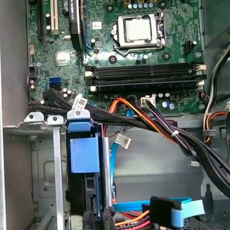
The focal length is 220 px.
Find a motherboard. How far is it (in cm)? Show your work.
Pixel: (128, 50)
Edges: (29, 57), (203, 57)
Size in the image = 203 - 29 = 174 px
True size ≈ 24.4 cm
Distance from the camera = focal length · true size / size in the image = 220 · 24.4 / 174 = 30.9 cm
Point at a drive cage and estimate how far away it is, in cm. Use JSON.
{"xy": [40, 118], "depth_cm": 16.6}
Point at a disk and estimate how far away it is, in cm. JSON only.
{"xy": [85, 156], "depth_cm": 16.5}
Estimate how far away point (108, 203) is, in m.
0.173
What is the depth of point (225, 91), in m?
0.308
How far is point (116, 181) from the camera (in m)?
0.319
